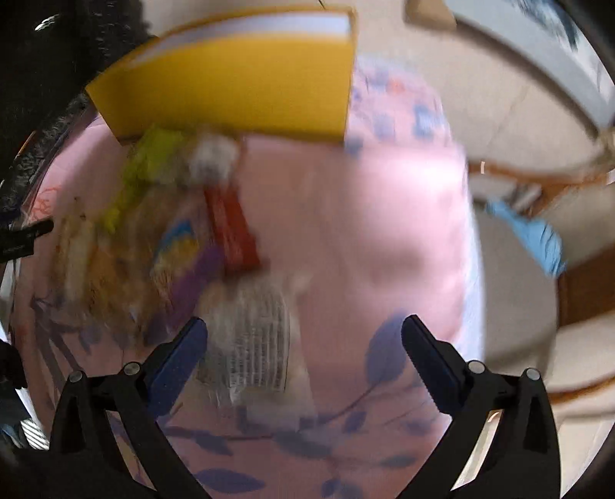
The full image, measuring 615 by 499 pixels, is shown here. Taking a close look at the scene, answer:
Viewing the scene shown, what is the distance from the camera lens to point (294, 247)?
7.06 inches

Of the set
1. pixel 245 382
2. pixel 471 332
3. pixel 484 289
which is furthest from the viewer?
pixel 484 289

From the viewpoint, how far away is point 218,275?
0.145m

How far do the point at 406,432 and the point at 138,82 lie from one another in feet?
1.234

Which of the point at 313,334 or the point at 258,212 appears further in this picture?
the point at 258,212

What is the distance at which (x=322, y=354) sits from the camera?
0.147 m

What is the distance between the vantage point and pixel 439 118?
0.813ft

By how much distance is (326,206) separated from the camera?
193 mm

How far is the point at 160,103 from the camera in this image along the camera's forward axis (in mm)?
169

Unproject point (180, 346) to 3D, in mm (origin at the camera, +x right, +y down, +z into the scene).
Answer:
(-48, 37, 77)

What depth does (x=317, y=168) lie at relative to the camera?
20.8 centimetres

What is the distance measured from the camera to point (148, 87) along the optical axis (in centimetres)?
14.8

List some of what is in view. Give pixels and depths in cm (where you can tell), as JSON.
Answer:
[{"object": "yellow box", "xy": [238, 84], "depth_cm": 15.1}, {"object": "blue cloth", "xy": [535, 238]}, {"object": "tiled floor", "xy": [481, 88]}, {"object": "wooden chair", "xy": [538, 180]}, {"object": "whitish printed packet", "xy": [258, 346], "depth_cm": 10.6}, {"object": "red packet", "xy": [230, 226], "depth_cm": 15.7}]

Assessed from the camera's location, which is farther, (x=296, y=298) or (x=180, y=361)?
(x=296, y=298)

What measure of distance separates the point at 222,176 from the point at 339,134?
0.351 feet

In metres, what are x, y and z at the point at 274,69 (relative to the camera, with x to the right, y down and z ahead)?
(-0.023, -0.136, 0.136)

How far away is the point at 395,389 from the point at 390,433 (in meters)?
0.034

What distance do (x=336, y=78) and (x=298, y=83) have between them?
29mm
